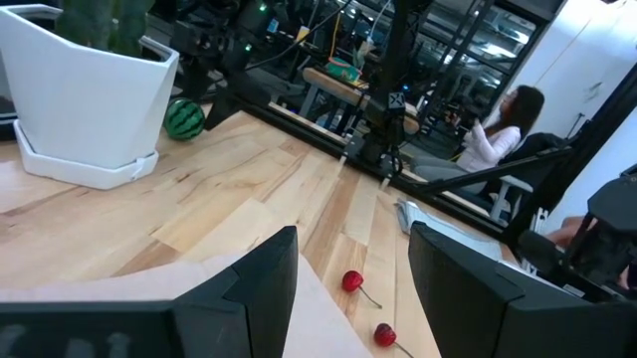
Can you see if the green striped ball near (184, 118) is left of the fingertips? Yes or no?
Yes.

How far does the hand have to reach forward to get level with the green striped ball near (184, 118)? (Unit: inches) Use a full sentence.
To be level with the green striped ball near (184, 118), the gripper must still advance 14.9 in.

